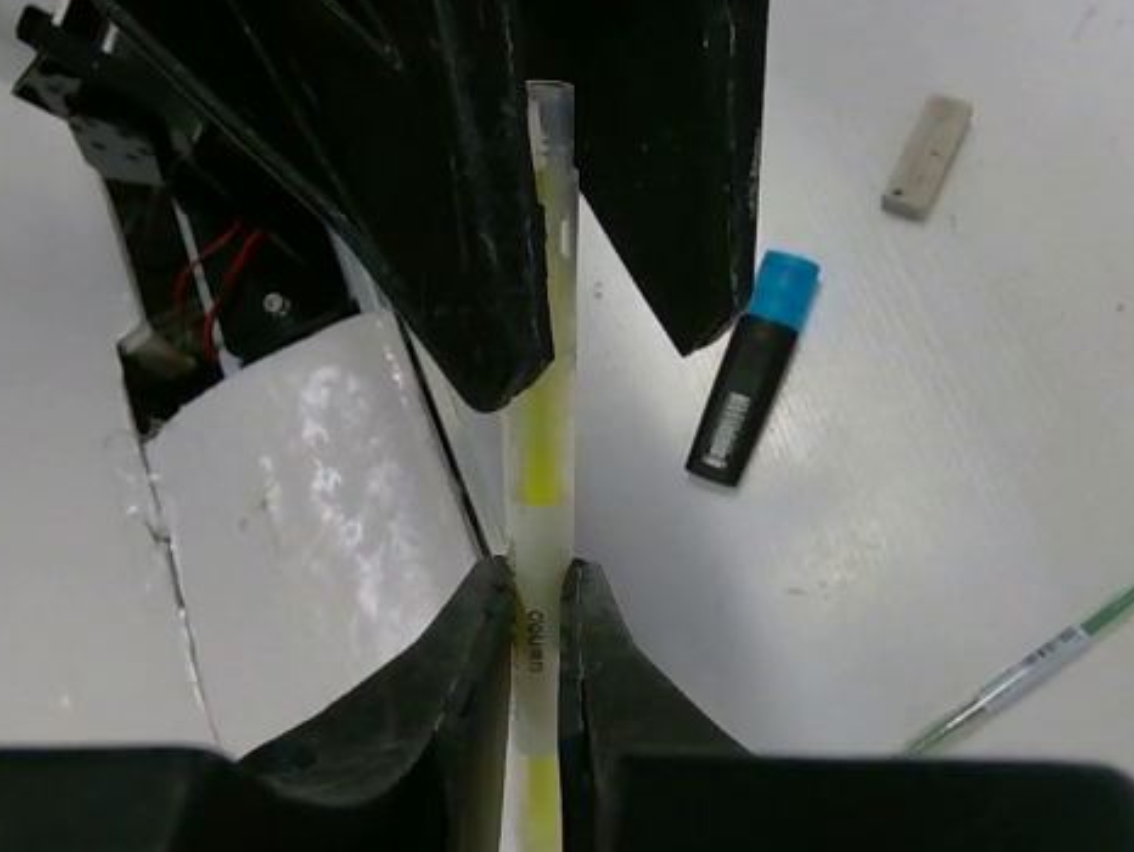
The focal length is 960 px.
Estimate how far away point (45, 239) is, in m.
0.526
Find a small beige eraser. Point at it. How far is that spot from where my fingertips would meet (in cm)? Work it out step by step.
Where the fingertips would meet: pixel (538, 583), depth ~ 14.9 cm
Small beige eraser: pixel (940, 127), depth ~ 41.8 cm
Forward = object depth - fingertip depth = 41.8 - 14.9 = 26.9 cm
Right of the fingertips ~ 16.6 cm
Down from the fingertips ~ -16.6 cm
Straight-line distance = sqrt(forward**2 + right**2 + down**2) = sqrt(26.9**2 + 16.6**2 + (-16.6)**2) = 35.7 cm
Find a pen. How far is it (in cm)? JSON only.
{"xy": [1071, 643], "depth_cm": 36.6}
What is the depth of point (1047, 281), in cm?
40.3
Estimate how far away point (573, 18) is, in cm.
13.1
